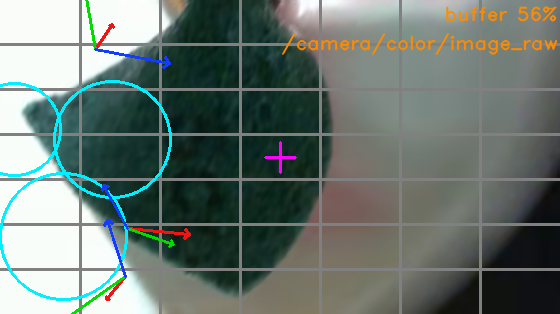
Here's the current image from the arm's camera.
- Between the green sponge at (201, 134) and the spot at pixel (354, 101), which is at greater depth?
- the spot at pixel (354, 101)
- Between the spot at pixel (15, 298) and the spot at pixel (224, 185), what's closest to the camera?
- the spot at pixel (224, 185)
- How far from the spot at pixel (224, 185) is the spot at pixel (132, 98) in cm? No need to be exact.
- 2 centimeters
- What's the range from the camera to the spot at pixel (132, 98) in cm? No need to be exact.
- 7 centimeters
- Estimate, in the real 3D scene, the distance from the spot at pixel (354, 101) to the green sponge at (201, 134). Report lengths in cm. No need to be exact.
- 4 centimeters
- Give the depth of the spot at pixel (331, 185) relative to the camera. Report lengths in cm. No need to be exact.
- 10 centimeters
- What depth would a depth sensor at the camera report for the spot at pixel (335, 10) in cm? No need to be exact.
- 10 centimeters
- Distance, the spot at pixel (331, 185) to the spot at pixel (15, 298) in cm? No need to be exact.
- 9 centimeters
